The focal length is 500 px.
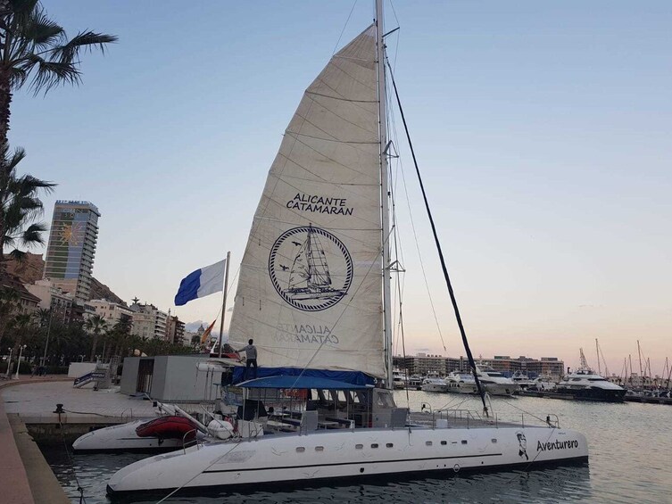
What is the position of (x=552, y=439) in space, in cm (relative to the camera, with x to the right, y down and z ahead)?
(848, 733, 1950)

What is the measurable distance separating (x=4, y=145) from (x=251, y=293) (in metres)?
8.91

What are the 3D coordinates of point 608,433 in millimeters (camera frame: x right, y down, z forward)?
(21466, 14353, 39350)

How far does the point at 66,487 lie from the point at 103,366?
122 feet

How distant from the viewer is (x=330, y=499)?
1417cm

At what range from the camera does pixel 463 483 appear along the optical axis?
54.3ft

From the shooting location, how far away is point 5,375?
163 ft

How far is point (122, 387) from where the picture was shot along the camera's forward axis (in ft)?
130

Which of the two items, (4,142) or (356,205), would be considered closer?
(4,142)

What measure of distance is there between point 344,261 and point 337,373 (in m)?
4.04

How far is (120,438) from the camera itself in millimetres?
19050

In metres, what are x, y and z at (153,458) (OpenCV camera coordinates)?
(-4.97, 5.62, 13.47)

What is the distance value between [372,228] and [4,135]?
40.0ft

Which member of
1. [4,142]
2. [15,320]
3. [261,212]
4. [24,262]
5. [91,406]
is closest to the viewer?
[4,142]

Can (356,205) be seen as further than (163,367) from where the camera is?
No

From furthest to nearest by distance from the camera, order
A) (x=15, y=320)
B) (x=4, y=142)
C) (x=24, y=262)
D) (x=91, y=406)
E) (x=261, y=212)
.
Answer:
(x=15, y=320) > (x=24, y=262) > (x=91, y=406) > (x=261, y=212) > (x=4, y=142)

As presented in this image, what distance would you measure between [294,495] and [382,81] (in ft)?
49.2

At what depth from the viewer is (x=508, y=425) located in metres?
19.5

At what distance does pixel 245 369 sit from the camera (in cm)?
1620

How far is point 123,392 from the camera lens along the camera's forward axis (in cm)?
3932

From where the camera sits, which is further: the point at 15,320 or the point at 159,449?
the point at 15,320

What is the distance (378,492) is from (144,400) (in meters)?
24.3

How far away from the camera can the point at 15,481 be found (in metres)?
8.93
